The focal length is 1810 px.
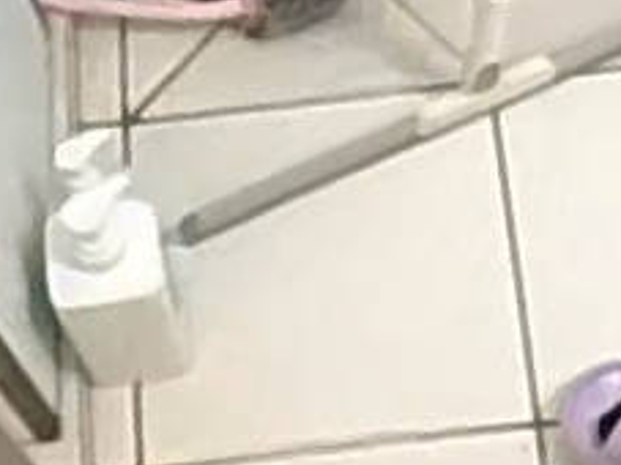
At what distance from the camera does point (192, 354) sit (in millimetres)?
1442

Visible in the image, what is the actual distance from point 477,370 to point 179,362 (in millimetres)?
234

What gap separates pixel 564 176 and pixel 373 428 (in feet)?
0.85

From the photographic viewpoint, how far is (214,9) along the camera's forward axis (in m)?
1.55

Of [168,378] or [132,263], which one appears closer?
[132,263]

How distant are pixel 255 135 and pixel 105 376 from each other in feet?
0.75

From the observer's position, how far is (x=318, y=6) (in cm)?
155.5

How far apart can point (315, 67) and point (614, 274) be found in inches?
12.13

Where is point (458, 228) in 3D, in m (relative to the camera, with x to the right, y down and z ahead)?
(0.119, -0.003, 1.462)

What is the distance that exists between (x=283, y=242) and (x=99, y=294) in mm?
209

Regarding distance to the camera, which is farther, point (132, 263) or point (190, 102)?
point (190, 102)

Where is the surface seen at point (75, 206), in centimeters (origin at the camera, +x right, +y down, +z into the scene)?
(-15.9, -1.8, 126.4)

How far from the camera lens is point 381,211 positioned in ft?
4.82

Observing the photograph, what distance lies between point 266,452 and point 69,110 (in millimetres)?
330

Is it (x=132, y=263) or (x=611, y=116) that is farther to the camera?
(x=611, y=116)

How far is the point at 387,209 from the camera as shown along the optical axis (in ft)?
4.82

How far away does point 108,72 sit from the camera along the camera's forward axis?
1.53 meters

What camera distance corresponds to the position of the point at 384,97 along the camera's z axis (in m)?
1.49

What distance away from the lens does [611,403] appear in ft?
4.48

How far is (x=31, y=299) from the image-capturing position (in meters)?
1.35

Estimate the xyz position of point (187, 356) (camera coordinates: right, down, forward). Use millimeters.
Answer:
(-95, 98, 1443)
